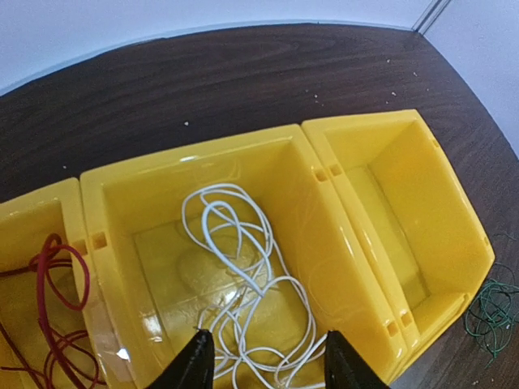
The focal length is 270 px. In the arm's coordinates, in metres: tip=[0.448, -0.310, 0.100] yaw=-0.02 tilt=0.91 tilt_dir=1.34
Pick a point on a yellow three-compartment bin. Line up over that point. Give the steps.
Yellow three-compartment bin: pixel (381, 223)
Spot straight below the gripper: (236, 335)
Error right in the image ≈ 0.128 m
Error up in the image ≈ 0.094 m
Image right, in the arm's axes = (cos(yaw), sin(yaw)) = (cos(-0.02), sin(-0.02)) = (1.000, -0.020)
Image up, in the arm's axes = (-sin(yaw), cos(yaw)) = (0.020, 1.000)
Move = error right · image right + error up · image up = 0.128 · (1.000, -0.020) + 0.094 · (0.020, 1.000) = (0.130, 0.091) m
New position = tip + move = (0.448, -0.310) + (0.130, 0.091) = (0.578, -0.219) m
Length of the move = √(0.130² + 0.091²) = 0.159 m
Lined up before the move (within 0.02 m)? 0.159 ≥ 0.02, so no
